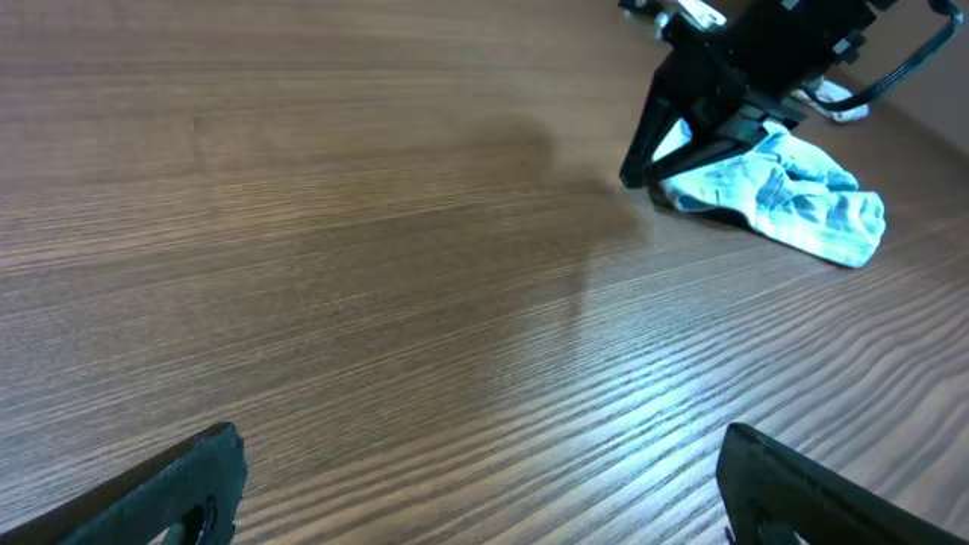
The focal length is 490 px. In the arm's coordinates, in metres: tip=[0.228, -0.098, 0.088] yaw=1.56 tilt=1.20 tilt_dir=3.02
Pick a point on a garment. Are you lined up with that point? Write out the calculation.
Garment: pixel (782, 183)
Spot straight below the gripper: below the picture
Error right in the picture: about 0.277 m
Error up in the picture: about 0.286 m
Picture right, in the arm's axes = (cos(yaw), sin(yaw)) = (cos(1.56), sin(1.56)) = (0.011, 1.000)
Picture up, in the arm's axes = (-sin(yaw), cos(yaw)) = (-1.000, 0.011)
Move = error right * picture right + error up * picture up = 0.277 * (0.011, 1.000) + 0.286 * (-1.000, 0.011) = (-0.283, 0.280) m
New position = tip + move = (0.228, -0.098) + (-0.283, 0.280) = (-0.055, 0.182) m
Distance to move = sqrt((-0.283)^2 + 0.280^2) = 0.398 m
Lined up (within 0.02 m)? 0.398 >= 0.02, so no
